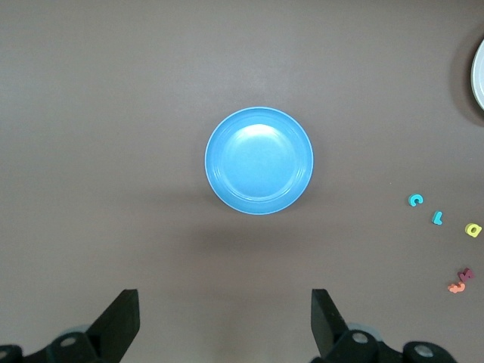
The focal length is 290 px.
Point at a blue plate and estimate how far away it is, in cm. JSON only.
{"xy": [259, 151], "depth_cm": 54.9}
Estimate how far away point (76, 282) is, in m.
0.606
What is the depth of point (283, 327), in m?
0.623
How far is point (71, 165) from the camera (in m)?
0.562
